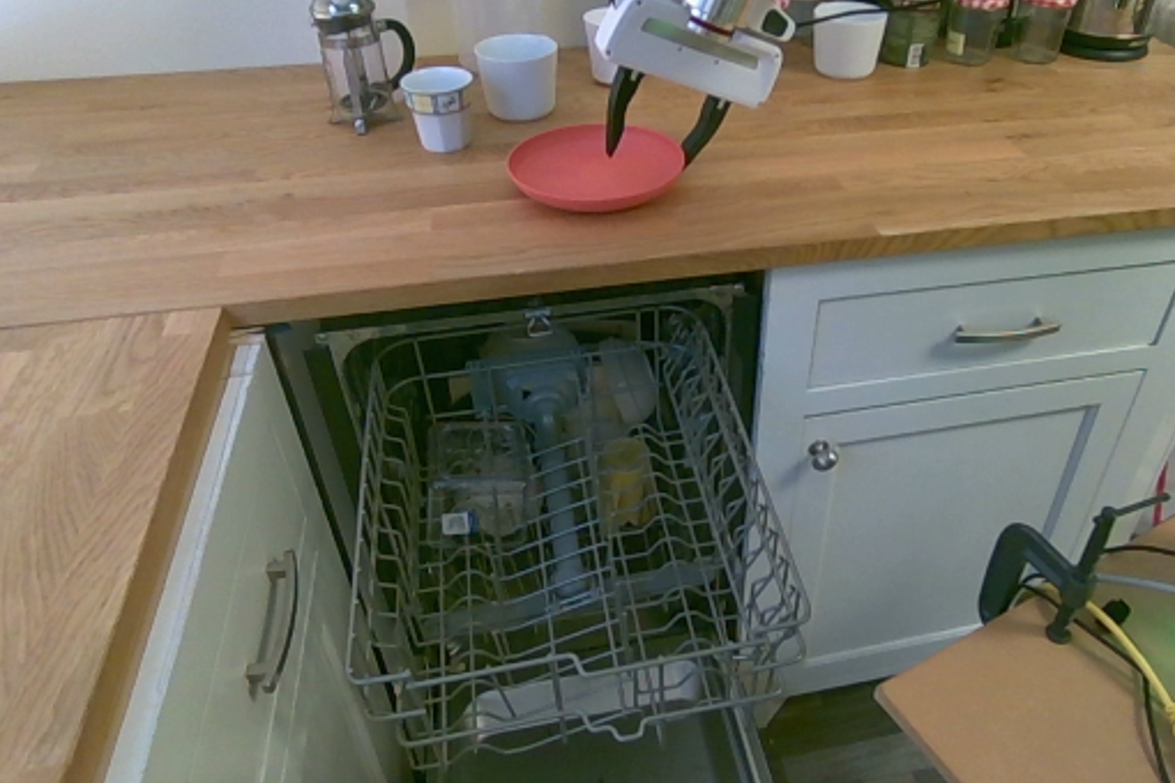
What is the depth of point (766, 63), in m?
0.96
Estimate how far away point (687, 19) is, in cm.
90.7
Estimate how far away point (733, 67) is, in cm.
95.6
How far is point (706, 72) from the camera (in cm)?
94.9
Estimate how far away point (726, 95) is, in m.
0.97
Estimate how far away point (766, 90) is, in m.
0.98
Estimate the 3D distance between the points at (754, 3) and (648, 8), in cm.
10.5
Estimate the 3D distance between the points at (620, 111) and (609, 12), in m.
0.10
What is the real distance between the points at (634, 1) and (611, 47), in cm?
4.9
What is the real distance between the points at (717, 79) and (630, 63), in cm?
10.0
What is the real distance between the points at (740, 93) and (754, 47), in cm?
5.1
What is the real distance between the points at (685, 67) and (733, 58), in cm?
5.5
